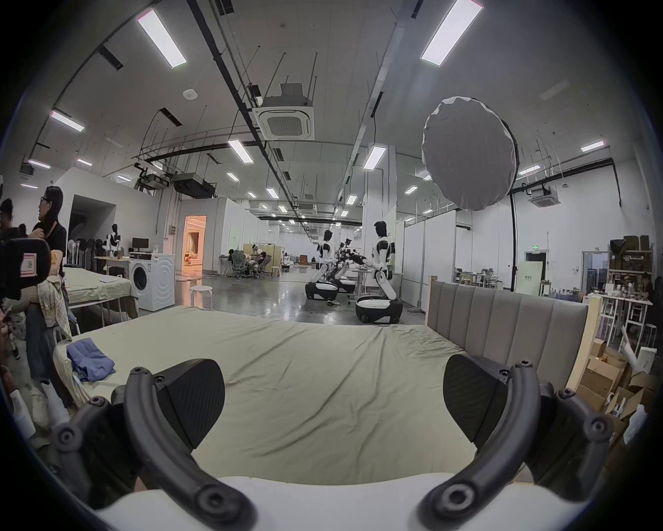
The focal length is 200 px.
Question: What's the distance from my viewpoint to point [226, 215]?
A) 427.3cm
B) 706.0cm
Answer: B

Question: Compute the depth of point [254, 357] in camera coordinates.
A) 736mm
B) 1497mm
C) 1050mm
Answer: A

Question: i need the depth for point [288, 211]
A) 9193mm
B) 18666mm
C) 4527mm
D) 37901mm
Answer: A

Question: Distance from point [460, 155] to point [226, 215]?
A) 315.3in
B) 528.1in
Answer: A

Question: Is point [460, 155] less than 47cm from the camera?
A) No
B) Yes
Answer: A

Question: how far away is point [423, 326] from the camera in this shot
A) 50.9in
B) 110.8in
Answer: A

